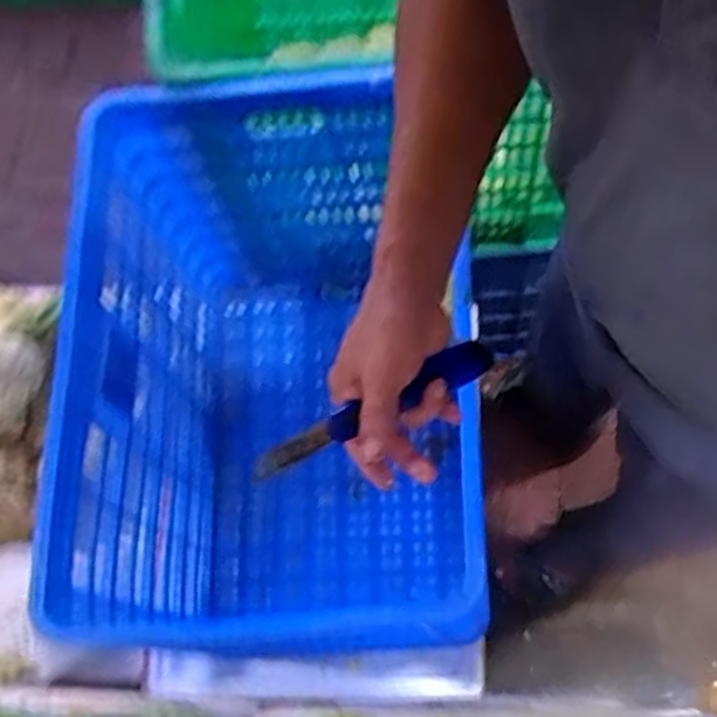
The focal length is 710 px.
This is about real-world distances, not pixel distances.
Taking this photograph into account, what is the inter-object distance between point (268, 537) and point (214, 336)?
30.8cm

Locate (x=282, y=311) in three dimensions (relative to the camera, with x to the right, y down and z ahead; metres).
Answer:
(-0.105, -0.055, 1.133)

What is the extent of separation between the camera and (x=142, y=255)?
938 mm

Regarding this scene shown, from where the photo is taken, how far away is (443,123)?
0.50 metres

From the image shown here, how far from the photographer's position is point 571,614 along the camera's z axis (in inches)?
47.02

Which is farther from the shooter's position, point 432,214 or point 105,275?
point 105,275

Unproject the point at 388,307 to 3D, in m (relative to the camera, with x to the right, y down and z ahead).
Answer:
(0.024, -0.029, 0.495)

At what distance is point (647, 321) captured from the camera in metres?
0.46

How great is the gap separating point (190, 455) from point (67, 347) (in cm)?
27.8

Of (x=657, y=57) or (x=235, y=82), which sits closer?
(x=657, y=57)

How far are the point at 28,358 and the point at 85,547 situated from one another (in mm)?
358

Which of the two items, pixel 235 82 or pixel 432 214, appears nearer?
pixel 432 214

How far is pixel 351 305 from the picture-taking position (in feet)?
3.71

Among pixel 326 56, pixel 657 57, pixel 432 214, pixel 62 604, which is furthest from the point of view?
pixel 326 56

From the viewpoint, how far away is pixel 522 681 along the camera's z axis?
1.15 metres

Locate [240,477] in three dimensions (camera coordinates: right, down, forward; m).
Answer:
(-0.164, 0.181, 1.037)

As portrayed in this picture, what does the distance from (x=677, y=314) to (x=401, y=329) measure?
0.584 ft

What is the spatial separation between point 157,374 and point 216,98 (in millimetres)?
314

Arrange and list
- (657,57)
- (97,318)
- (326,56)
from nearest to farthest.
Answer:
(657,57), (97,318), (326,56)

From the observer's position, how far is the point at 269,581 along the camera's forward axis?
956mm

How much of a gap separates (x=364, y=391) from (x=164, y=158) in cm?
53.6

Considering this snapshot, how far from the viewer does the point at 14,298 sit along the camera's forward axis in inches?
44.74

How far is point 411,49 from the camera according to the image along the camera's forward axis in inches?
19.73
